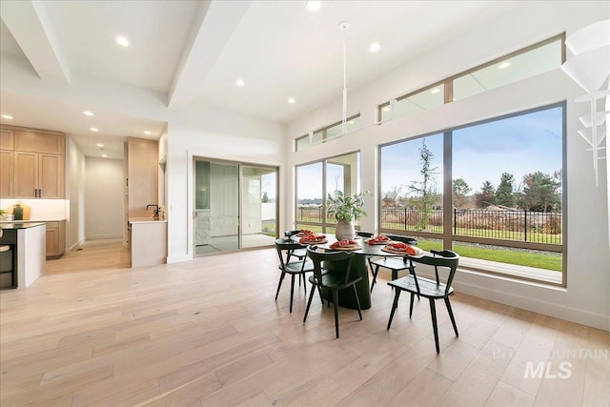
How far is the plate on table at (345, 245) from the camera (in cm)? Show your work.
Endpoints: (329, 246), (361, 247)
Physical size ≈ 37.3 cm
Apparent size = sqrt((361 - 329)^2 + (247 - 246)^2) = 32 px
Focal length ≈ 230 px
Distance = focal length * physical size / apparent size = 230 * 37.3 / 32 = 268.1 cm
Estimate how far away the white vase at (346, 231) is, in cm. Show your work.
Endpoints: (335, 231), (355, 231)
Physical size ≈ 26.2 cm
Apparent size = 355 - 335 = 20 px
Distance = focal length * physical size / apparent size = 230 * 26.2 / 20 = 301.3 cm
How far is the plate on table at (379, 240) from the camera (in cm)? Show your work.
Endpoints: (365, 241), (390, 240)
Physical size ≈ 32.3 cm
Apparent size = sqrt((390 - 365)^2 + (241 - 240)^2) = 25 px
Distance = focal length * physical size / apparent size = 230 * 32.3 / 25 = 297.2 cm
